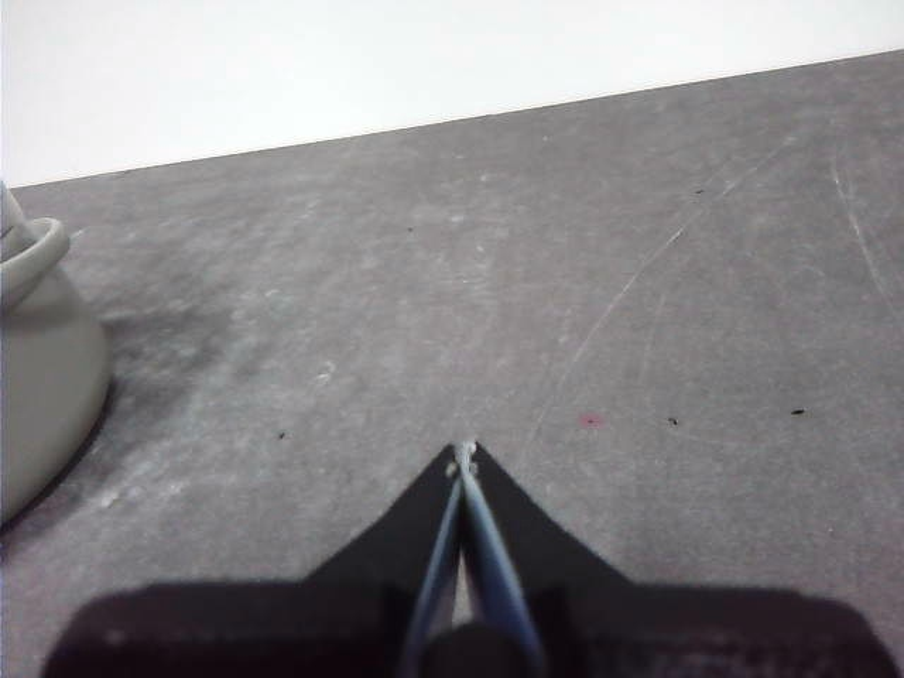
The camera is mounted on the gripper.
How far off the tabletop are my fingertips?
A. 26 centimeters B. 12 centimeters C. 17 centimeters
B
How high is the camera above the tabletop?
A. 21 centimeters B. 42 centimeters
A
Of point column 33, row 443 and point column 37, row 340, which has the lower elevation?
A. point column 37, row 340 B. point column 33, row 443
B
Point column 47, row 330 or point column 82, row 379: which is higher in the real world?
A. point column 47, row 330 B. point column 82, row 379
A
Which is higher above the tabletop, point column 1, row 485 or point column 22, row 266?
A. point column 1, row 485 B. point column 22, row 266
B
